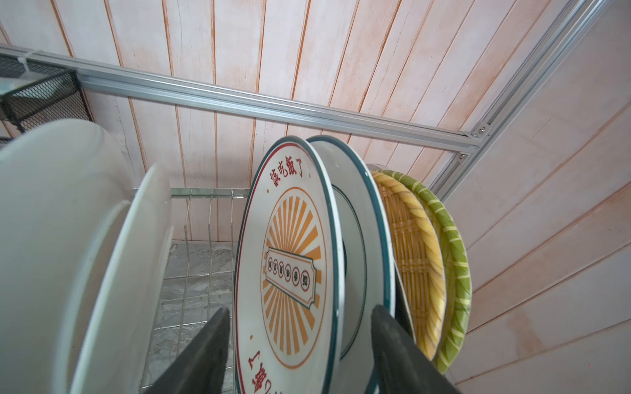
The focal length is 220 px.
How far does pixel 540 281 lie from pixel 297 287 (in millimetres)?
525

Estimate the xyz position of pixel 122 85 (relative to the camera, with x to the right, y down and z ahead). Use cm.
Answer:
(-29.6, -16.7, 36.2)

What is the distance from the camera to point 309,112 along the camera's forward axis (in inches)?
16.99

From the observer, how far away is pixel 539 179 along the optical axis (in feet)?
1.383

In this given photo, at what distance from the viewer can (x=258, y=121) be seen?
1.460 feet

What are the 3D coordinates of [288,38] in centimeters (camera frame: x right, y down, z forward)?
(-2.4, -24.4, 37.0)

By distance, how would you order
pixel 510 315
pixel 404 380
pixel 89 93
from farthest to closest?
pixel 510 315 > pixel 89 93 > pixel 404 380

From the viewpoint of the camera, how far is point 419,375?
6.4cm

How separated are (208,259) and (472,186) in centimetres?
68.7

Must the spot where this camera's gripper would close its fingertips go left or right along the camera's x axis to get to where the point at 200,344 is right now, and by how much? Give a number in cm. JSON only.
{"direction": "left", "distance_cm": 3.2}

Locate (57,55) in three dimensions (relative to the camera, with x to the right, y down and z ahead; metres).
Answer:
(-0.395, -0.209, 0.354)

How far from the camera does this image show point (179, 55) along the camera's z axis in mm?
373

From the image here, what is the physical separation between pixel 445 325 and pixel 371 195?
3.79 inches

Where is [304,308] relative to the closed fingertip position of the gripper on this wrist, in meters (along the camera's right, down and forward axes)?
(0.001, 0.015, 0.040)

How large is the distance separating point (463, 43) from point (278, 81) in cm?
33.5

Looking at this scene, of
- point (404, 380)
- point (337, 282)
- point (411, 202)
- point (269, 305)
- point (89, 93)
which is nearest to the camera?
point (404, 380)

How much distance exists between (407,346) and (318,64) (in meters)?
0.419

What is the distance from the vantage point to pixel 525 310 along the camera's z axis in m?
0.423

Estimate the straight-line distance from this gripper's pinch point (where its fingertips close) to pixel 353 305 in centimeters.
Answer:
3.7

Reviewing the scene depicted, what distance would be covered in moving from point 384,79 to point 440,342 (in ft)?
1.347

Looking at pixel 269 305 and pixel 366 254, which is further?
pixel 269 305

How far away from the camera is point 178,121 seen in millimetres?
431

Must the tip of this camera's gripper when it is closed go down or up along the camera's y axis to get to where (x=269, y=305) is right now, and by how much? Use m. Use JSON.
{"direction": "down", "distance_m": 0.032}

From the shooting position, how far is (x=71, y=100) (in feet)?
1.152

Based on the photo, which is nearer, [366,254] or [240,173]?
[366,254]

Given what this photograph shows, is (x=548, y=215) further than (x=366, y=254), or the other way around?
(x=548, y=215)

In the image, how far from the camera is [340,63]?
39.8 centimetres
